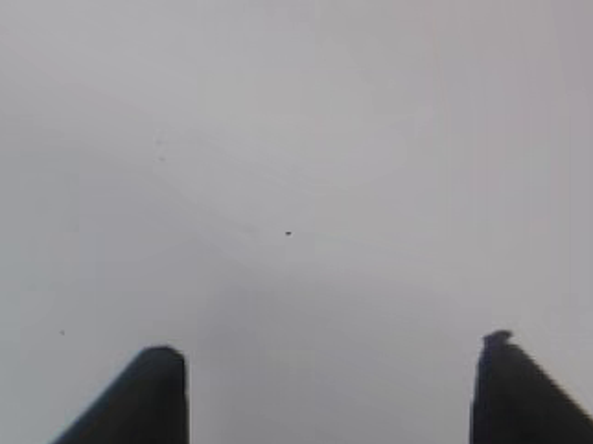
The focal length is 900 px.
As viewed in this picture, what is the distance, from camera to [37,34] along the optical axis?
0.281 meters

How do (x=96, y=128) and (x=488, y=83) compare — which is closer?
(x=96, y=128)

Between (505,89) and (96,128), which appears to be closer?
(96,128)

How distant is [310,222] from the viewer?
0.302 metres

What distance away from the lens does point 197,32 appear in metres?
0.289

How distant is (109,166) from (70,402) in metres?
0.076

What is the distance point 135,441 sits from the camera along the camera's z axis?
0.094 metres

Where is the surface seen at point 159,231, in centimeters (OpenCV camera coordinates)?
(-4.4, 0.3, 29.4)

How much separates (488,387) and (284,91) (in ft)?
0.652

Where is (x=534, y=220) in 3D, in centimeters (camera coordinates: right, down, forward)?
(8.3, -0.1, 31.5)

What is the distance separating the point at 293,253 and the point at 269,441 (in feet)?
0.208

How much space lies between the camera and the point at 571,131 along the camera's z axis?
0.314m

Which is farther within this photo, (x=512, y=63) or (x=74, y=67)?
(x=512, y=63)

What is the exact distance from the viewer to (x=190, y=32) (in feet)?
0.946

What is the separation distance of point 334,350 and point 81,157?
0.105 meters

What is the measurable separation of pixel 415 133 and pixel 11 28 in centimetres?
13.4

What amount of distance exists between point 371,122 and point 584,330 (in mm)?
108

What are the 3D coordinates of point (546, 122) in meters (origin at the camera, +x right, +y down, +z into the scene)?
(0.087, -0.035, 0.312)

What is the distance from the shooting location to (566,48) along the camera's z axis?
0.310 m

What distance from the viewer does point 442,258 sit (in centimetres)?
31.1

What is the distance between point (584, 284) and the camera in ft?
1.054
